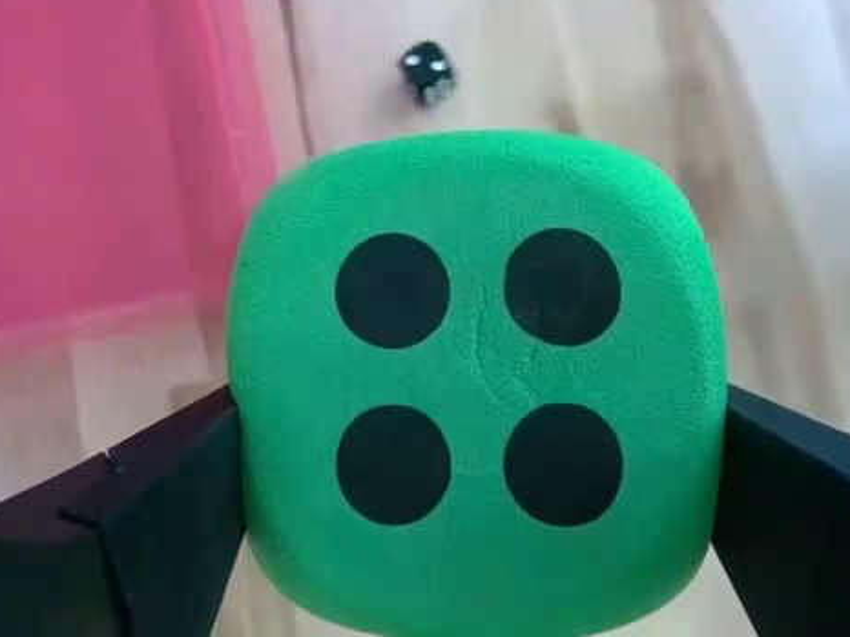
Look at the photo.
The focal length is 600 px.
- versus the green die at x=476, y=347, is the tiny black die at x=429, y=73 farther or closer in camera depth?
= farther
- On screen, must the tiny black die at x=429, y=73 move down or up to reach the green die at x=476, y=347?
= down
